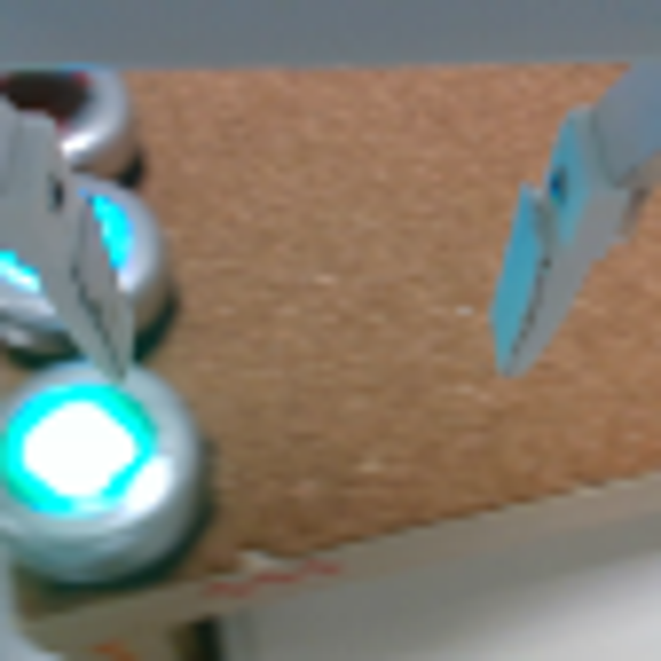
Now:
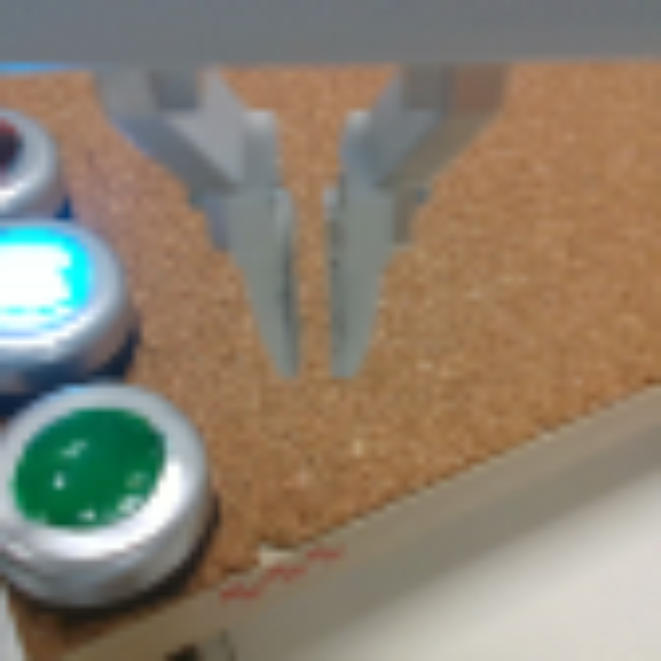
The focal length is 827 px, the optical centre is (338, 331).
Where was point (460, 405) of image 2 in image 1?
[495, 439]
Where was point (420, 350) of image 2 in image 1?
[465, 371]
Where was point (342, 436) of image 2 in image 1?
[356, 452]
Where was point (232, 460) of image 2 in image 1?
[239, 456]
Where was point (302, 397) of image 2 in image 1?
[327, 402]
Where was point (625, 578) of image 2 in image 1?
out of view
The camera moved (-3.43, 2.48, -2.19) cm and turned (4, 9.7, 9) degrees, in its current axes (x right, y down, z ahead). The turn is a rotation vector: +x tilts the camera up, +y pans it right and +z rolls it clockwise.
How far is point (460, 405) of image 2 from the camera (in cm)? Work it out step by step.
Match in image 1: (495, 439)
Lens distortion: small
With the camera's turn undone = (495, 439) rotated by (-4, -9.7, -9) degrees = (374, 481)
Parallax in x = 374 − 460 = -86 px
Pixels from centre = 374 − 338 = 36 px
Depth = (focal length × move right − pixels from centre × move ahead) / parallax = (827 × (-3.43) − 36 × (-2.19)) / (-86) = (-2836.61 − (-78.84)) / (-86) = -2757.77 / (-86) = 32.1 cm
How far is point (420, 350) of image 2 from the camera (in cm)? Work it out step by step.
Match in image 1: (465, 371)
Lens distortion: small
With the camera's turn undone = (465, 371) rotated by (-4, -9.7, -9) degrees = (334, 419)
Parallax in x = 334 − 420 = -86 px
Pixels from centre = 334 − 338 = -4 px
Depth = (focal length × move right − pixels from centre × move ahead) / parallax = (827 × (-3.43) − (-4) × (-2.19)) / (-86) = (-2836.61 − 8.76) / (-86) = -2845.37 / (-86) = 33.1 cm
